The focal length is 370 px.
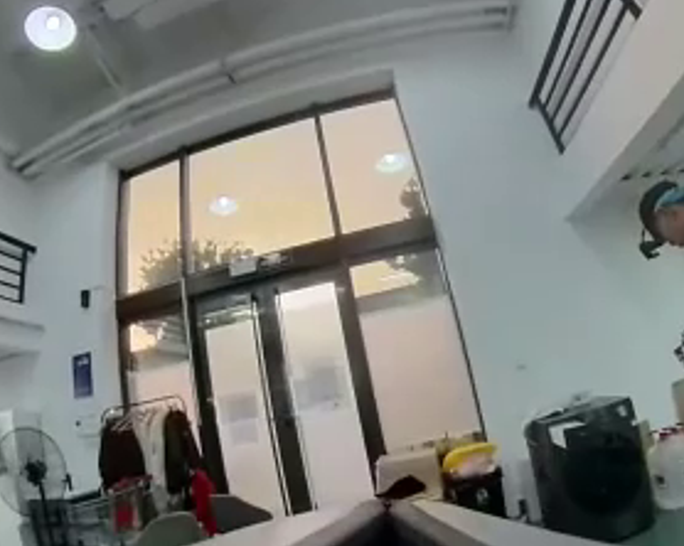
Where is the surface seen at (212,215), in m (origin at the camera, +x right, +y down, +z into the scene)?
(-1.429, -0.653, 4.073)

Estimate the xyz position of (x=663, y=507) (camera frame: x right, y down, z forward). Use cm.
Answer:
(208.2, 149.2, 160.1)

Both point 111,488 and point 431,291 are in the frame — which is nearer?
point 111,488

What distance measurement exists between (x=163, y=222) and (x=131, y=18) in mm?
2386

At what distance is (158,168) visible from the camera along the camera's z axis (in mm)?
4459

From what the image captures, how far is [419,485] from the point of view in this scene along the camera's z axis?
2.373 metres

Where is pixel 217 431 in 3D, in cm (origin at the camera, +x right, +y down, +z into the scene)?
(-121.6, 149.1, 329.5)

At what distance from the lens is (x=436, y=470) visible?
2428 millimetres

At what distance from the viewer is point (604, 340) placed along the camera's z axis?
2.705 meters

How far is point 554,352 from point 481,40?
362.7 centimetres

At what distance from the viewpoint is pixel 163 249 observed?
4052 mm

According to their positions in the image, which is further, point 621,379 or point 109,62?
point 109,62

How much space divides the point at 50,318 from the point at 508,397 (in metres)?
4.796

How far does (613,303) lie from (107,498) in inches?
178.07

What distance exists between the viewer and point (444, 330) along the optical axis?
326.9 centimetres

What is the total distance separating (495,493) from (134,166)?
17.331 feet

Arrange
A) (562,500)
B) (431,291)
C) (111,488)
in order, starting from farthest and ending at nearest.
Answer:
(431,291) > (111,488) > (562,500)

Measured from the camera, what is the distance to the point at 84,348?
3.472 m

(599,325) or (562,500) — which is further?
(599,325)

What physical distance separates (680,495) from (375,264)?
312.0cm

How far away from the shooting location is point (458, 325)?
320.0cm

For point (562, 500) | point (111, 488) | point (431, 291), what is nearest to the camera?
point (562, 500)

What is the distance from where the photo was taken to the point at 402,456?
8.696 ft
